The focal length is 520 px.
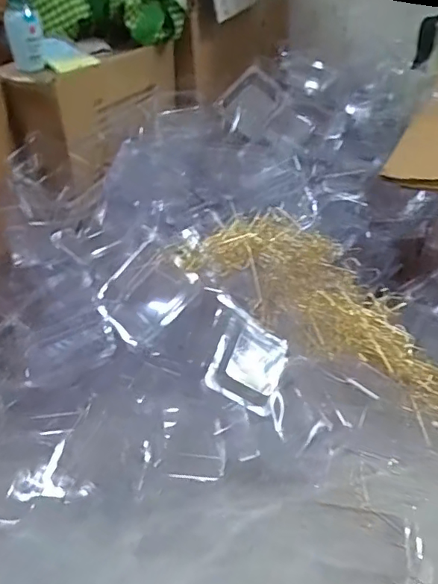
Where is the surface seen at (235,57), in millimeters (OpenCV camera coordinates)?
(27, -398, 888)

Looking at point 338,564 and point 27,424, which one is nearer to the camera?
point 338,564

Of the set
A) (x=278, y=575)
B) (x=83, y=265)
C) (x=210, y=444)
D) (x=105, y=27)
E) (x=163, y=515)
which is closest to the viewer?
(x=278, y=575)

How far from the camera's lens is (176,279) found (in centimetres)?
49.5

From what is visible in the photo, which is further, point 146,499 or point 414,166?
point 414,166

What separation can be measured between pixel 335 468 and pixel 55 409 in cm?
26.2

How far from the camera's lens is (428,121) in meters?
0.614

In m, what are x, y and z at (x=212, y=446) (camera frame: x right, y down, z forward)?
(-0.006, 0.142, 0.471)

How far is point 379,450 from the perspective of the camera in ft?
1.552

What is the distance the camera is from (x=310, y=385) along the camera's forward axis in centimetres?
50.4

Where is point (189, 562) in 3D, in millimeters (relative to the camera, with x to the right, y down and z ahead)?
(-23, 208, 391)

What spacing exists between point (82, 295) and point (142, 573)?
10.73 inches

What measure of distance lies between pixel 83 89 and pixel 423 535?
56.0cm

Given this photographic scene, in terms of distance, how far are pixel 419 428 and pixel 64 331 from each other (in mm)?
356

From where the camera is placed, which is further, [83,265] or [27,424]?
[83,265]

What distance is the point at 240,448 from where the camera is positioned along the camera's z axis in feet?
1.550

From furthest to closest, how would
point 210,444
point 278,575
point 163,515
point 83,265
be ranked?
point 83,265 → point 210,444 → point 163,515 → point 278,575

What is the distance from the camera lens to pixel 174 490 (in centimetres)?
44.2

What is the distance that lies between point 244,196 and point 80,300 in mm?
240

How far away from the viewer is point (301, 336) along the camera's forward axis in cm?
51.2

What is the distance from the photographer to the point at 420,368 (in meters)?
0.504

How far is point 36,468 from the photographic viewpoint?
0.453m

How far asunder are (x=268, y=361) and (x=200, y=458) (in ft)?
0.376
